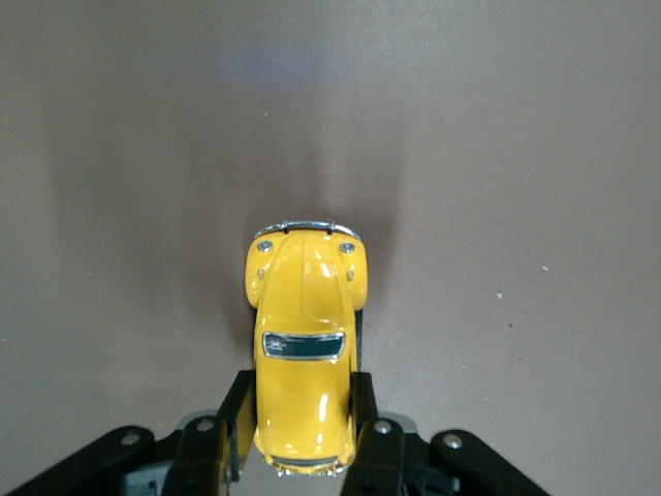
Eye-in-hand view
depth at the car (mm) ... 136
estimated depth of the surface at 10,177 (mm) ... 152
